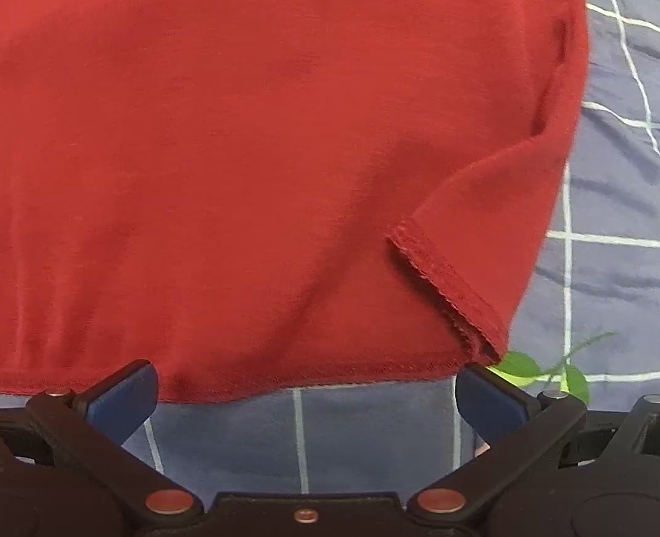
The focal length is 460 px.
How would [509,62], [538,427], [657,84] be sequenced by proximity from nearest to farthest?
[538,427] < [509,62] < [657,84]

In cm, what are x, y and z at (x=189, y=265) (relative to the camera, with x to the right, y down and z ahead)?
(-5.9, -0.1, 18.7)

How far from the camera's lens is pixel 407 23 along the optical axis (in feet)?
0.61

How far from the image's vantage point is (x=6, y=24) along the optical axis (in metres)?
0.18

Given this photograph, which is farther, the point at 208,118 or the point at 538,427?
the point at 208,118

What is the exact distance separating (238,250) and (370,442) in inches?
4.12

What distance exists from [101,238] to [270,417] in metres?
0.11

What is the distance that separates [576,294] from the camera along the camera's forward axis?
0.20 metres

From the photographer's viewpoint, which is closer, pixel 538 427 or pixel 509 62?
pixel 538 427

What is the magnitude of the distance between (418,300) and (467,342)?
3.0 cm

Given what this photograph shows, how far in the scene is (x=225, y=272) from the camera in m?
0.19

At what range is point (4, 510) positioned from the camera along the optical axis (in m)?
0.04

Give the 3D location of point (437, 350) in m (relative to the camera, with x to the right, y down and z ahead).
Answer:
(0.047, 0.036, 0.195)

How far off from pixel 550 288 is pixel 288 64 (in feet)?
0.52

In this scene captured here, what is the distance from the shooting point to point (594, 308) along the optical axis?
0.662 feet

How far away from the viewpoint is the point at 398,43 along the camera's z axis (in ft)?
0.61

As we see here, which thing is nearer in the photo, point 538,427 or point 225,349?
point 538,427

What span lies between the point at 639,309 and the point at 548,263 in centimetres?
6.3

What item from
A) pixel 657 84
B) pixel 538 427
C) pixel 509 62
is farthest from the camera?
pixel 657 84

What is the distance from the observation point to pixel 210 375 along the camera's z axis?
0.19m

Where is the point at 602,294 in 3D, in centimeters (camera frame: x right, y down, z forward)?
(13.6, 1.4, 20.1)

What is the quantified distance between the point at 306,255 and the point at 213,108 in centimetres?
7.5

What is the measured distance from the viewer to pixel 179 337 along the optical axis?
0.618ft
